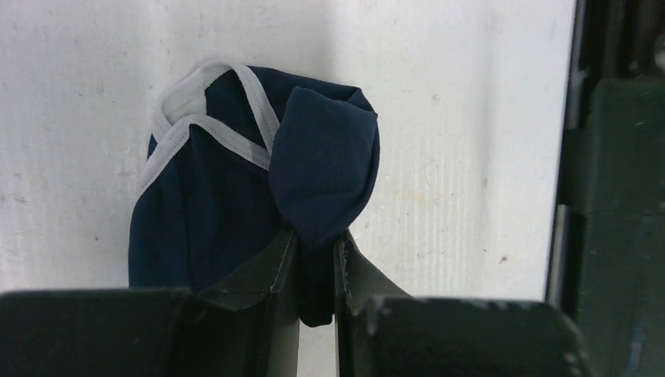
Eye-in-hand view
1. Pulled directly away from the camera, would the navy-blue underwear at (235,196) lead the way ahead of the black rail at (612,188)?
no
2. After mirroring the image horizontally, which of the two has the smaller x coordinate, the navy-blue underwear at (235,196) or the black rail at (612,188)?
the black rail
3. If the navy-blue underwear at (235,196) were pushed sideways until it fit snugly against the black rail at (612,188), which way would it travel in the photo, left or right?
right
